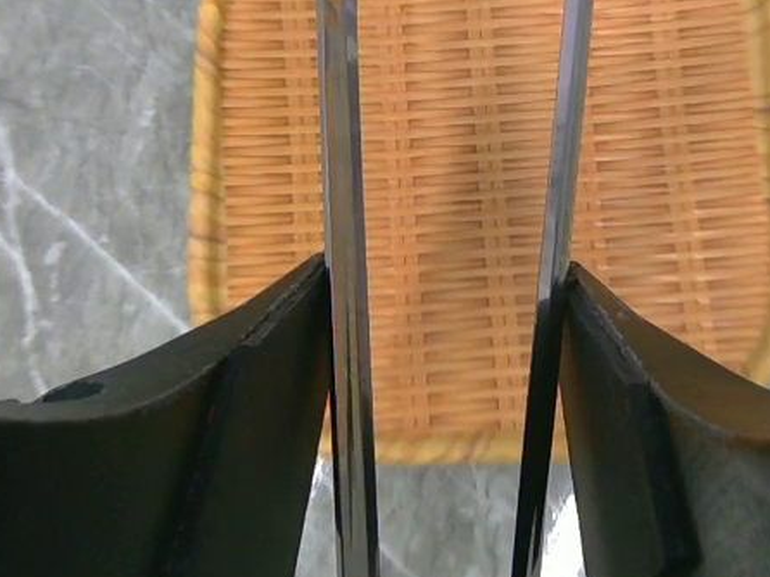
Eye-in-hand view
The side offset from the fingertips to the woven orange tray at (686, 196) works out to 77 millimetres right.
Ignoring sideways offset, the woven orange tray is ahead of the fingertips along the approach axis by 65 millimetres.
